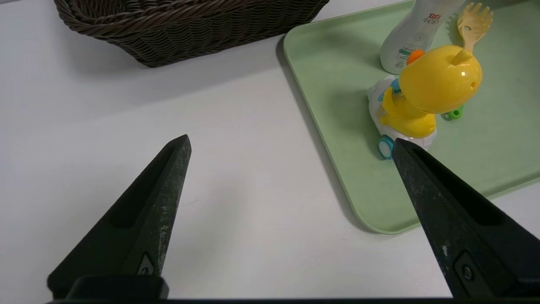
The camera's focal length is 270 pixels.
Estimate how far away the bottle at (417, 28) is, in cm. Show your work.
Real span ≈ 3.8 cm
Endpoints: (404, 17), (432, 40)
Span in pixels = √((432 − 404)² + (40 − 17)²) = 36 px
Distance from the camera = focal length × real span / span in pixels = 270 × 3.8 / 36 = 28.5 cm
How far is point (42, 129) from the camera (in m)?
0.301
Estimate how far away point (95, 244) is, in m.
0.068
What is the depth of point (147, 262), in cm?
7.6
